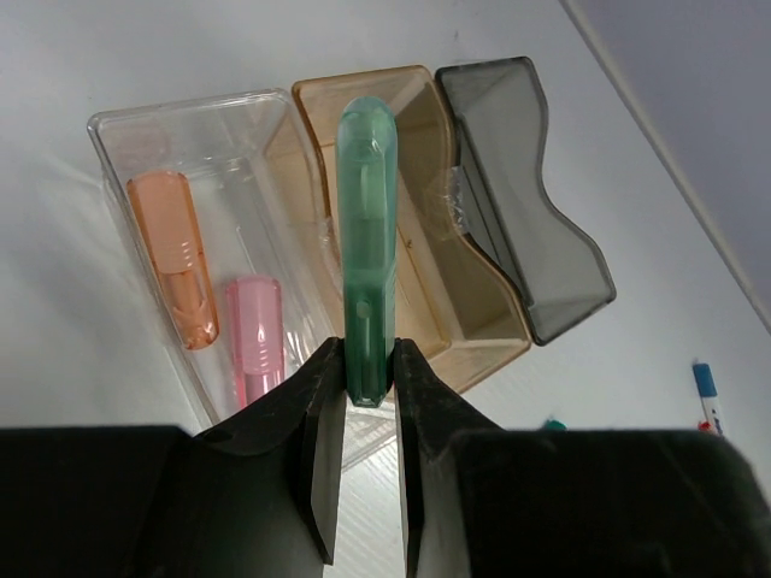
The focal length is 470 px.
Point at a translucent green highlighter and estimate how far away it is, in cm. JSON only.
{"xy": [365, 147], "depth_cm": 10.2}
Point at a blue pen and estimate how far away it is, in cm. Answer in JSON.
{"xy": [707, 391], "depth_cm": 43.1}
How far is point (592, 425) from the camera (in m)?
0.357
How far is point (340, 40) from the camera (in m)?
0.294
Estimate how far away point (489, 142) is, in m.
0.324
